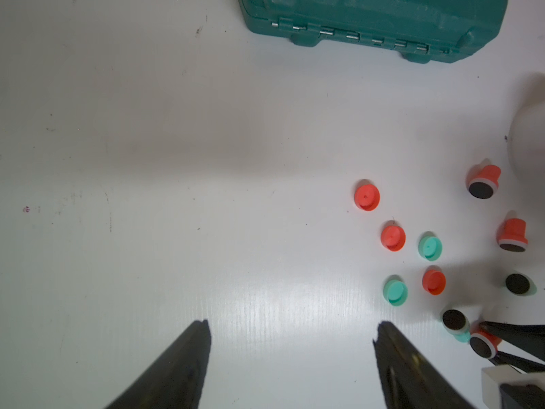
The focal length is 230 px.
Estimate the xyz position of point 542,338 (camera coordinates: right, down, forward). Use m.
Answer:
(0.286, 0.133, 0.215)

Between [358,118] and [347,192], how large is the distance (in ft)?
0.239

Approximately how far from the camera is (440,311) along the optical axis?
259mm

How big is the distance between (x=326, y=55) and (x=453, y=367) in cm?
37.7

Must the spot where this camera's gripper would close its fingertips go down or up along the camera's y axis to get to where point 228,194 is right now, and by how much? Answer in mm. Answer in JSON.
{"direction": "up", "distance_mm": 59}

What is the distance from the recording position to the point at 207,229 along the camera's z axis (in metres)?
0.217

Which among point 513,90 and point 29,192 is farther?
point 513,90

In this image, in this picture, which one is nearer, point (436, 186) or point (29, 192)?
point (29, 192)

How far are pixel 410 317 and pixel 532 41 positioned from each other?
0.358 meters

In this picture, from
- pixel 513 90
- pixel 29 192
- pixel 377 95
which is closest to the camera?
pixel 29 192

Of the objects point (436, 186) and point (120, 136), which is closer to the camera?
point (120, 136)

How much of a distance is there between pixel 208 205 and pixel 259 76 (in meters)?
0.122

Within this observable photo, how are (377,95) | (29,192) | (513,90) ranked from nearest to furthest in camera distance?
(29,192) < (377,95) < (513,90)

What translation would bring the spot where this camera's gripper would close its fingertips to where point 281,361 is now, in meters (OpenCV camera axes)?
(0.001, 0.100, 0.139)

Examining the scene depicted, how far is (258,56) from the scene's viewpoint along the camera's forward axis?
21.5cm

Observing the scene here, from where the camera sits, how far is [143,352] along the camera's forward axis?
0.216m

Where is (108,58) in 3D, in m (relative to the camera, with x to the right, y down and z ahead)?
(-0.133, -0.112, 0.200)

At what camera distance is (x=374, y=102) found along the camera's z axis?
23.2 cm

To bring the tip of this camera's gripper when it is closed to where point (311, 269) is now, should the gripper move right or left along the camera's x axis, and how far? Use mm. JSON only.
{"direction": "right", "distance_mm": 32}

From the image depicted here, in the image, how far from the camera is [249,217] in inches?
8.73

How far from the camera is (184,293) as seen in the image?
0.714ft

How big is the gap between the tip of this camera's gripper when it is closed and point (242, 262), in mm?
134

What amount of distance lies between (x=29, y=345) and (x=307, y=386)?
0.247 metres

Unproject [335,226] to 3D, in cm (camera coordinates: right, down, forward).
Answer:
(6.7, 2.1, 23.4)

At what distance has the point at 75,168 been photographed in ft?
0.660

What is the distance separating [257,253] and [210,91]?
5.75 inches

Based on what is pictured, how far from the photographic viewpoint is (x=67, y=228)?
0.665 ft
